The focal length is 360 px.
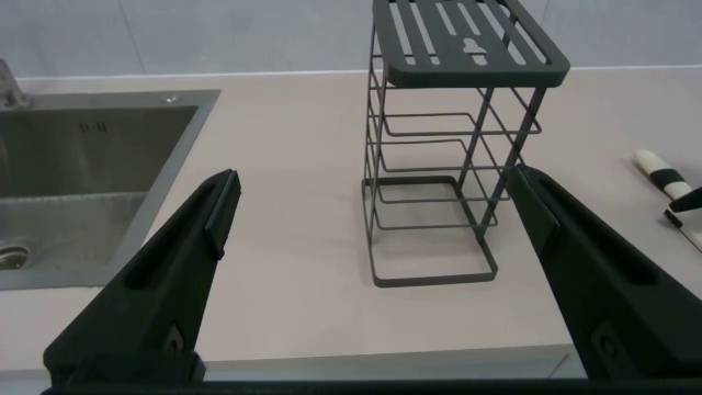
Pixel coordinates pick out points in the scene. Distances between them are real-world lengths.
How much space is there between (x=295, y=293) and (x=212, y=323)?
0.078 meters

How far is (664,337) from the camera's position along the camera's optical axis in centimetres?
6.6

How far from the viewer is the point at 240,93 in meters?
0.663

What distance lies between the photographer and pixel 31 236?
633 millimetres

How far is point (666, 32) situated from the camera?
2.370 ft

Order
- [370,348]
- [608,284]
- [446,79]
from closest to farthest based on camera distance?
[608,284] < [446,79] < [370,348]

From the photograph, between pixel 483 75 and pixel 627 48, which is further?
pixel 627 48

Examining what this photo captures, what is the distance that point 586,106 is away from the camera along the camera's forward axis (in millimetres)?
631

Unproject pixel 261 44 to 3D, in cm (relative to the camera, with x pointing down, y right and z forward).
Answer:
(-31.1, -17.6, 70.0)

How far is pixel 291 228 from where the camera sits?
1.340ft

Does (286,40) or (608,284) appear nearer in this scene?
(608,284)

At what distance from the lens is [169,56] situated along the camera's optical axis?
70.3 cm

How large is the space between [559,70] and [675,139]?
50.3 centimetres

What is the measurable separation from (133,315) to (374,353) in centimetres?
25.9

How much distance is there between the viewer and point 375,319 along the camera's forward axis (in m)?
0.325

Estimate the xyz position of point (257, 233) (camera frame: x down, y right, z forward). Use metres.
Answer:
(0.033, -0.106, 0.404)

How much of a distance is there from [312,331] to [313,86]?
19.84 inches

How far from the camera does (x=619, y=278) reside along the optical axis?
0.080 meters

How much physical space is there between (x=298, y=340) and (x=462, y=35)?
270mm

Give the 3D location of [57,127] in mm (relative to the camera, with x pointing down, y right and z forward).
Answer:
(-135, -519, 630)

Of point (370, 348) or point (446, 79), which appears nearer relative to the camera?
point (446, 79)

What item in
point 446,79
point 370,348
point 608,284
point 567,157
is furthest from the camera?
point 567,157

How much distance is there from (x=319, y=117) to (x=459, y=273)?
358 mm
